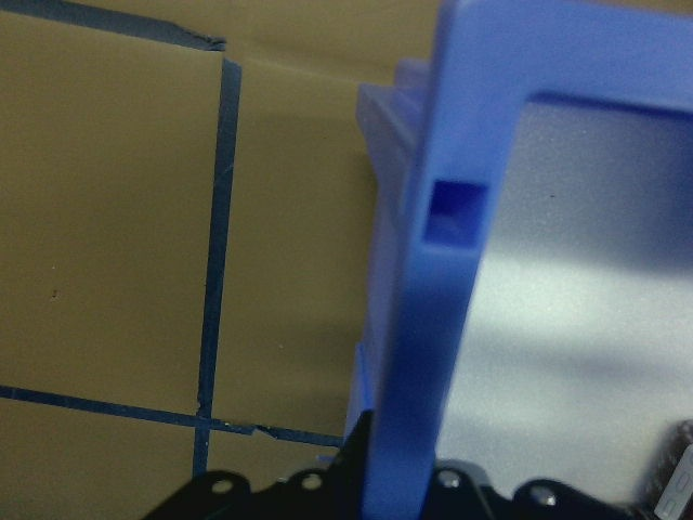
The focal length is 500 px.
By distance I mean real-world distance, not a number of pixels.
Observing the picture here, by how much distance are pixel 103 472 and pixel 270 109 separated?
0.925 feet

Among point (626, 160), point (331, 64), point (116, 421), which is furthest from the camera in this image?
point (116, 421)

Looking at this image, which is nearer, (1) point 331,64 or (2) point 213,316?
(1) point 331,64

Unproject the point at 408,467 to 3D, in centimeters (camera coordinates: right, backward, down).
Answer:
(1.2, -10.5, 4.4)

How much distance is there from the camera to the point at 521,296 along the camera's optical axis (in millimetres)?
201

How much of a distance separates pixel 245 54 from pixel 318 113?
0.152 ft

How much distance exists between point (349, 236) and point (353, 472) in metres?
0.18

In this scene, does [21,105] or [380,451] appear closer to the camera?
[380,451]

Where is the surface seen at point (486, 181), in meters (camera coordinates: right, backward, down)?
(0.023, -0.085, -0.013)

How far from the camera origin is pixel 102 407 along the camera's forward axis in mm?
334

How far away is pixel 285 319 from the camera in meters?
0.31

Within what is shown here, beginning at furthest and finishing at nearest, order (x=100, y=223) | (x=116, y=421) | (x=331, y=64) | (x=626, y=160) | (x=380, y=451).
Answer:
(x=116, y=421) → (x=100, y=223) → (x=331, y=64) → (x=626, y=160) → (x=380, y=451)

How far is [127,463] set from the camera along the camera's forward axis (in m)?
0.35

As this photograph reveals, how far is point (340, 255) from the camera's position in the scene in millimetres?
294

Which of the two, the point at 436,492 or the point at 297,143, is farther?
the point at 297,143

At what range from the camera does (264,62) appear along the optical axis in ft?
0.83

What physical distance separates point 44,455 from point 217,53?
0.981 feet

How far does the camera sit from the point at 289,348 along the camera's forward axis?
1.040 ft

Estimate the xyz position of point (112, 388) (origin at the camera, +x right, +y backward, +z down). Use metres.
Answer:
(-0.156, -0.327, 0.085)

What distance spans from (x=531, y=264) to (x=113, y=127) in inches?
8.68

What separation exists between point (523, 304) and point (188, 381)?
0.22m

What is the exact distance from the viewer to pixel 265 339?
0.32 m

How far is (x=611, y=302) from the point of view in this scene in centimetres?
20.4
